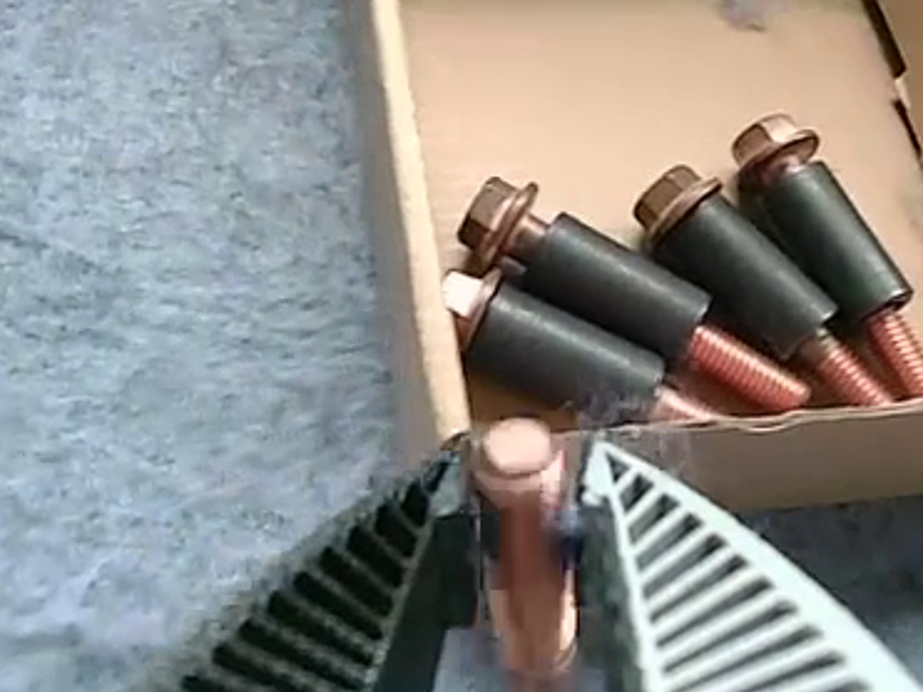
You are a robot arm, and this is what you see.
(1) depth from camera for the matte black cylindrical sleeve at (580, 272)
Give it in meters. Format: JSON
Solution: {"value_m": 0.212}
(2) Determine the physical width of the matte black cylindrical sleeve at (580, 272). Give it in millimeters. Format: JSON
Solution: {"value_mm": 15}
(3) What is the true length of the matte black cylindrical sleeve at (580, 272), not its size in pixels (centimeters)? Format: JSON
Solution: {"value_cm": 3.4}
